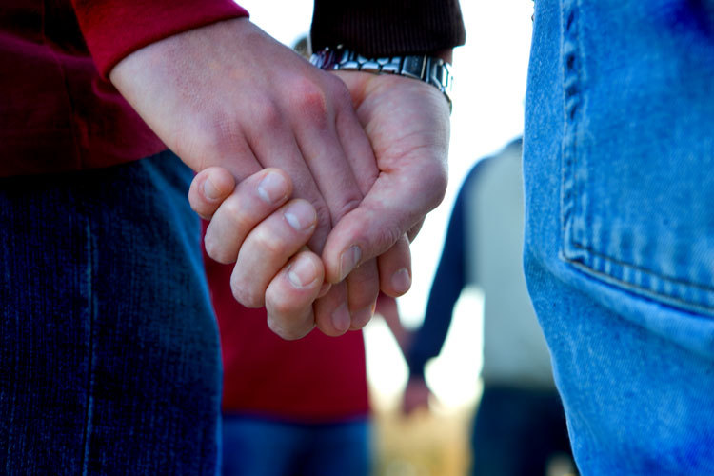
I'd like the real length of the silver wristwatch, please. [cm]
Answer:
It measures roughly 6.6 centimetres.
Depth of the silver wristwatch from the viewer (cm)?
Answer:
Approximately 48.1 centimetres.
